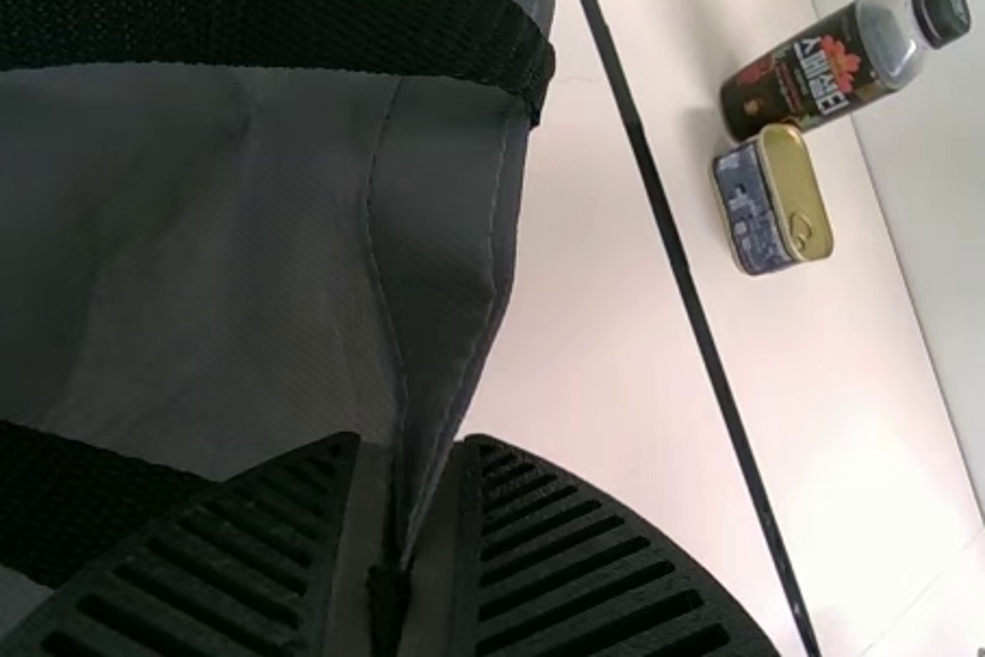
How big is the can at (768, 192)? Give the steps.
Physical size ~ 9.1 cm
Opposite edges: (752, 139), (790, 266)
Size in pixels = sqrt((790 - 752)**2 + (266 - 139)**2) = 133 px
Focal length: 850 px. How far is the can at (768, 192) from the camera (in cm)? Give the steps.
Depth = focal length * physical size / size in pixels = 850 * 9.1 / 133 = 58.2 cm
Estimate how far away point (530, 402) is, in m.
0.479
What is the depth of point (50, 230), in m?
0.257
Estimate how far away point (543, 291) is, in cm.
50.0
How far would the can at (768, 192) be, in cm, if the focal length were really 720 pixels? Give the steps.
Depth = focal length * physical size / size in pixels = 720 * 9.1 / 133 = 49.3 cm
